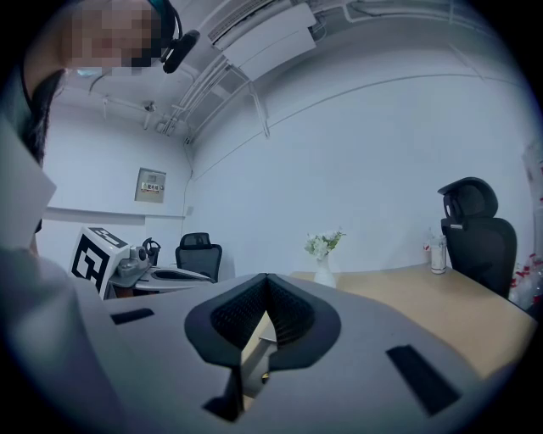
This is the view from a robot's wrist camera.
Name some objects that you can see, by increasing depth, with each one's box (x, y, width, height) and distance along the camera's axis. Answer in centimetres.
white flower bouquet: [305, 231, 41, 29], 49.5 cm
white vase: [314, 255, 22, 33], 49.8 cm
black office chair: [176, 244, 46, 38], 119.4 cm
black office chair: [180, 233, 31, 15], 126.4 cm

